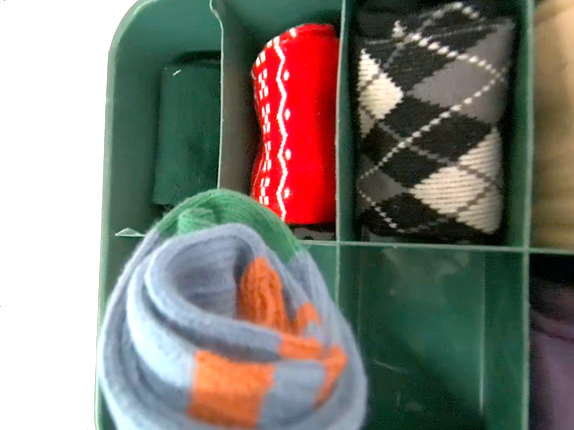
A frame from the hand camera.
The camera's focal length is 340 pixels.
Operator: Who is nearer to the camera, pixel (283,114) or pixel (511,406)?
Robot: pixel (511,406)
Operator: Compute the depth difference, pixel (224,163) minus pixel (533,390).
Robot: ~37 millimeters
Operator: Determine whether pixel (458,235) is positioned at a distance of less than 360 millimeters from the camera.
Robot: yes
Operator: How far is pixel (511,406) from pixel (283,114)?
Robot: ~140 millimeters
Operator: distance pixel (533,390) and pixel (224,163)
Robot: ~144 millimeters
